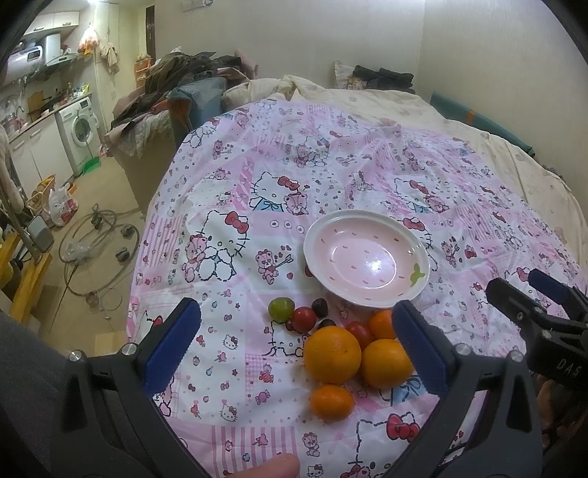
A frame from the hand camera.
depth to the surface at (x=442, y=256) = 0.344 m
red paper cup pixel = Can't see any red paper cup
the surface at (x=366, y=412) to the cream quilt @ (x=404, y=107) straight line = 1.414 m
pixel of the green fruit = (x=281, y=308)
the patterned cloth @ (x=257, y=221) z-depth = 0.361 m
camera-nearest of the surface at (x=221, y=260) and the pink plate = The surface at (x=221, y=260)
